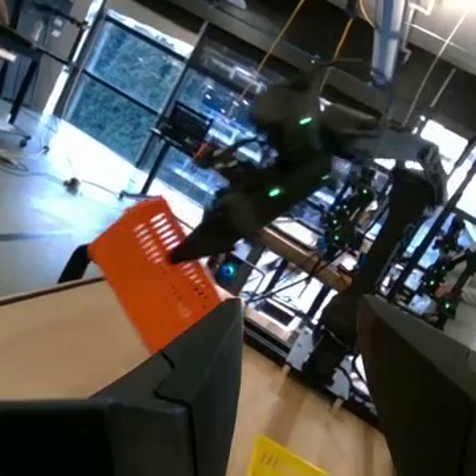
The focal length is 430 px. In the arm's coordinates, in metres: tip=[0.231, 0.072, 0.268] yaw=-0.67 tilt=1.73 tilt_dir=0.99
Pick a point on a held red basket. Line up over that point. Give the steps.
Held red basket: pixel (158, 270)
Where the gripper would land: below the image
Gap right in the image ≈ -0.071 m
Gap up in the image ≈ 0.352 m
Image right, in the arm's axes = (cos(yaw), sin(yaw)) = (cos(-0.67), sin(-0.67)) = (0.784, -0.621)
Image up, in the arm's axes = (-sin(yaw), cos(yaw)) = (0.621, 0.784)
Move = gap right × image right + gap up × image up = -0.071 × (0.784, -0.621) + 0.352 × (0.621, 0.784) = (0.163, 0.320) m
Goal = tip + move = (0.231, 0.072) + (0.163, 0.320) = (0.394, 0.392) m
Length of the move = √(0.163² + 0.320²) = 0.359 m
Already lined up (within 0.02 m)? 0.359 ≥ 0.02, so no
